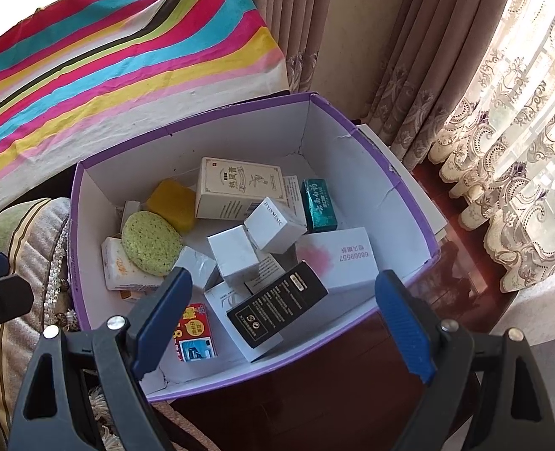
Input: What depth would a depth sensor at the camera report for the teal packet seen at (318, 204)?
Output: Roughly 31cm
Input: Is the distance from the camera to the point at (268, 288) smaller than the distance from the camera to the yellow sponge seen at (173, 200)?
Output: Yes
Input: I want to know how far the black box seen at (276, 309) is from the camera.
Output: Roughly 21cm
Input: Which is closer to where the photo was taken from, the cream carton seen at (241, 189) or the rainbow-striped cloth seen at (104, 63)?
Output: The cream carton
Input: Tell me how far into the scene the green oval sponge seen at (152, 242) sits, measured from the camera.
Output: Roughly 26cm
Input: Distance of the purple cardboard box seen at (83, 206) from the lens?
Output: Roughly 21cm
